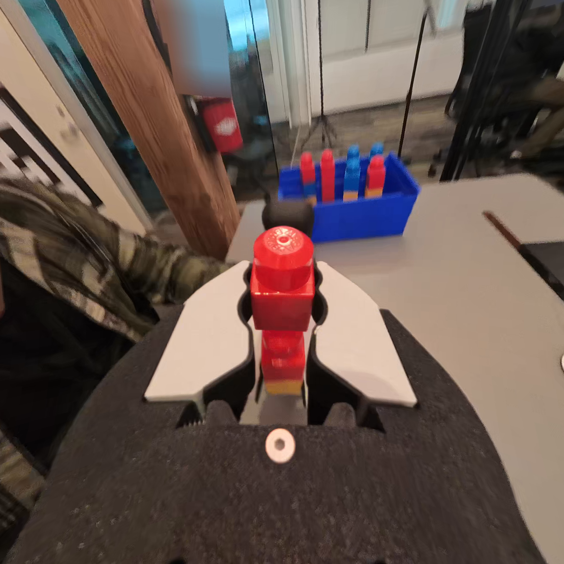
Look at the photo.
Operator: For the spot at <110, 53> and the orange block at <282, 387>, which is farther from the camera?
Robot: spot at <110, 53>
Operator: Could you estimate how far the white table at <442, 290> is from the camera? Answer in mm.
Robot: 404
Operator: Distance of the wooden post at <158, 137> from the lens? Answer in mm.
Robot: 646
Operator: Guess how far the spot at <122, 109> is from the lens. Answer in mm.
Robot: 608
Operator: Which one is farther, camera-wise: the blue bin at <363, 216> or the top red block at <282, 305>?
Robot: blue bin
Operator: What's the depth of the spot at <512, 137> in this frame? Answer in mm.
Robot: 2004
